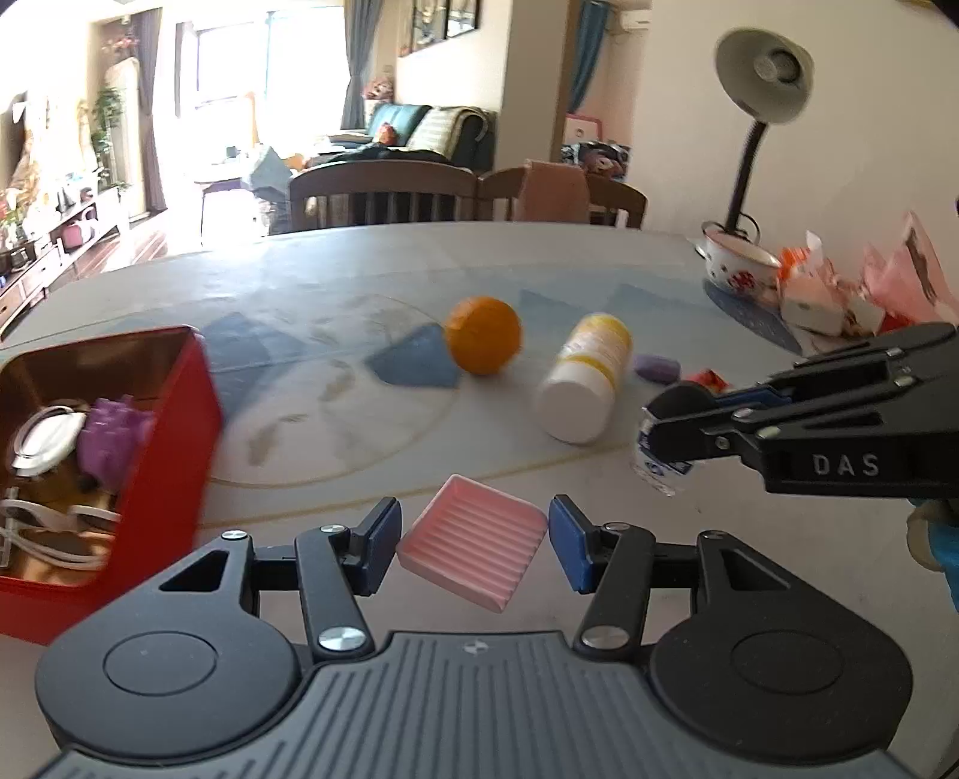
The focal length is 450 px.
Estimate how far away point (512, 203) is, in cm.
103.3
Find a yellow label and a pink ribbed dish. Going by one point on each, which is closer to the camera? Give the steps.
Yellow label: at (599, 344), depth ≈ 28.8 cm
Pink ribbed dish: at (480, 540), depth ≈ 15.0 cm
Depths: 15.0 < 28.8
Closer to the camera: pink ribbed dish
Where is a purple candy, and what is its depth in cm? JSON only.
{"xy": [658, 367], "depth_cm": 33.3}
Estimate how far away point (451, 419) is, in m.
0.284
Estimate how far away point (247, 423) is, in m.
0.264
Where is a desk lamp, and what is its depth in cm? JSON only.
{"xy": [762, 78], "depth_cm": 38.9}
